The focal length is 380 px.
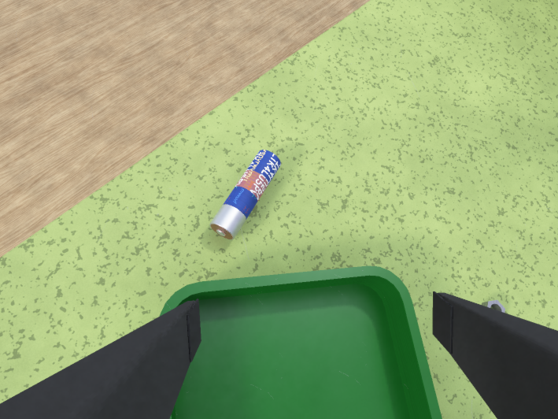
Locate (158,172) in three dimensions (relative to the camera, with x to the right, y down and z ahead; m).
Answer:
(-0.083, -0.026, 0.259)

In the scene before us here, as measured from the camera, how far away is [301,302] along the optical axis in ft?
0.785

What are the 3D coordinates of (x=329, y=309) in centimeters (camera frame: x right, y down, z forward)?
(3.2, 6.4, 24.1)

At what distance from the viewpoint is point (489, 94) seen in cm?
34.6

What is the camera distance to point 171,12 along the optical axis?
118.3 cm

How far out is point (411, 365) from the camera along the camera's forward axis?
22.0cm

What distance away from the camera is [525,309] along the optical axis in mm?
269

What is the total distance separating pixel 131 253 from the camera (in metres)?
0.235

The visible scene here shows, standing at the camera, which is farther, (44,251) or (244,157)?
(244,157)

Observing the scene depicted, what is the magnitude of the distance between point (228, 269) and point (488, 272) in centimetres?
18.8

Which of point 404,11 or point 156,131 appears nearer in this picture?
point 404,11

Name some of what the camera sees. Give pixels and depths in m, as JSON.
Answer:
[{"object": "battery", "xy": [245, 194], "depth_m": 0.244}]

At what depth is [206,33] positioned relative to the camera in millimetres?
1175

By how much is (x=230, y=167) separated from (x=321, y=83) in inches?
4.45

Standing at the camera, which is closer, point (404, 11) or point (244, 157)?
point (244, 157)

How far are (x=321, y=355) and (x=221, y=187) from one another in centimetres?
12.8

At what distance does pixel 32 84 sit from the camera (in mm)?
1001

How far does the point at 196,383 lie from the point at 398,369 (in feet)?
0.403
